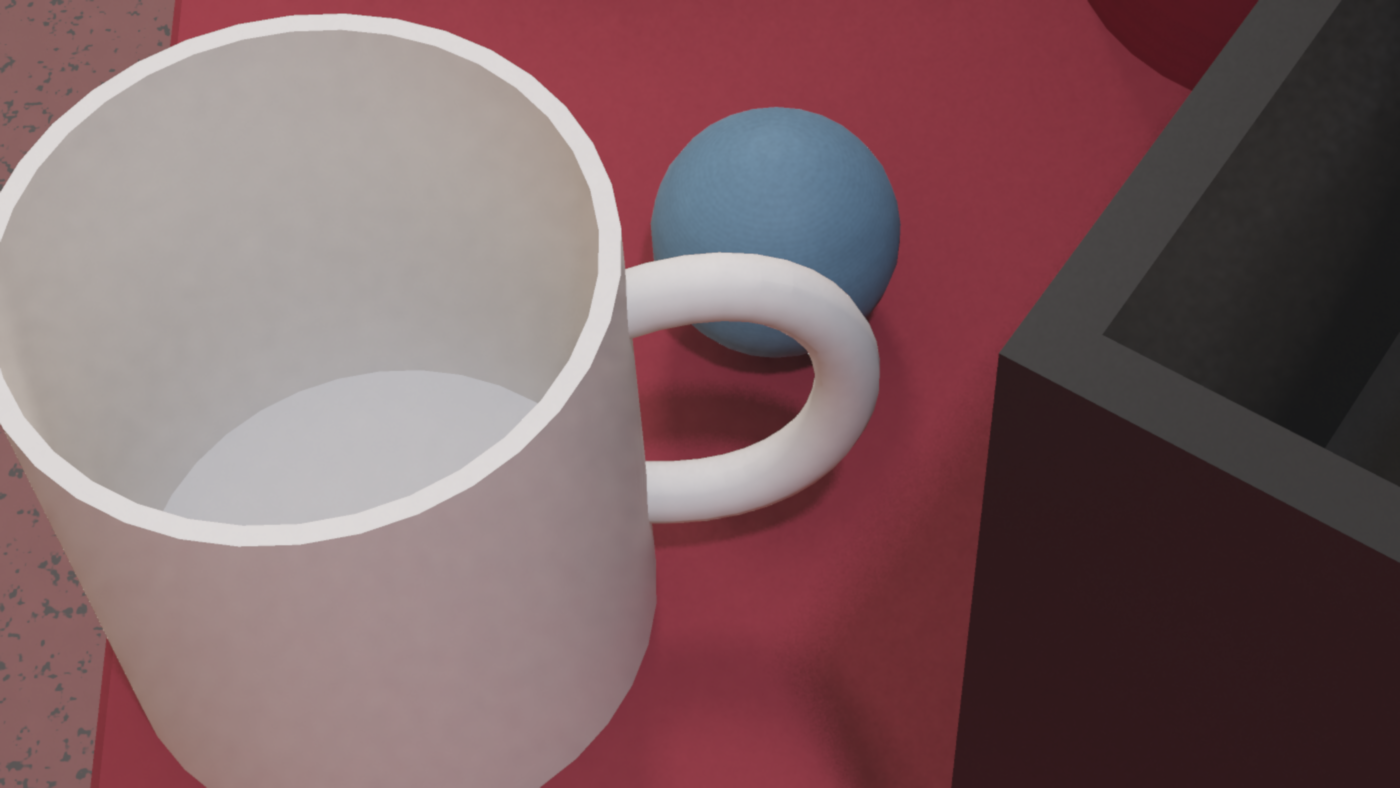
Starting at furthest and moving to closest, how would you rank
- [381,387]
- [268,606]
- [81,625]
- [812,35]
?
[81,625]
[812,35]
[381,387]
[268,606]

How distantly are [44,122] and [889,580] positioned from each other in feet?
3.962

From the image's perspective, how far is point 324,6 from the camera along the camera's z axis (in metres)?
0.497

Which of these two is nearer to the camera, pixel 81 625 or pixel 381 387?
pixel 381 387

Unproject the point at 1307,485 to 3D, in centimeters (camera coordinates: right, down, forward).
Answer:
(5.6, 0.8, 23.4)

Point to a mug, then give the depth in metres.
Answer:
(354, 361), 0.441 metres

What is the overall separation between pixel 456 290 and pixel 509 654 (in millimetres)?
79

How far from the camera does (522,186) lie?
38.4cm

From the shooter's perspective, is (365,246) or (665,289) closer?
(665,289)

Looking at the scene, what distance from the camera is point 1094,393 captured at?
24.0 cm

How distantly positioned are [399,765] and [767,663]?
6.7 cm

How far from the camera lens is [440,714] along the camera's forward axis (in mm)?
370

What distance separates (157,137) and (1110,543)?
0.179 metres

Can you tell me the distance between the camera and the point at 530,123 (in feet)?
1.202

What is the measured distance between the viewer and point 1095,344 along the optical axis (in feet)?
0.798

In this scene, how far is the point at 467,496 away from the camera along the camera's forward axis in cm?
32.8

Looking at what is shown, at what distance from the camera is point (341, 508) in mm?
430

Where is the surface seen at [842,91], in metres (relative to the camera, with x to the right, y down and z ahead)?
(0.027, -0.057, 0.481)
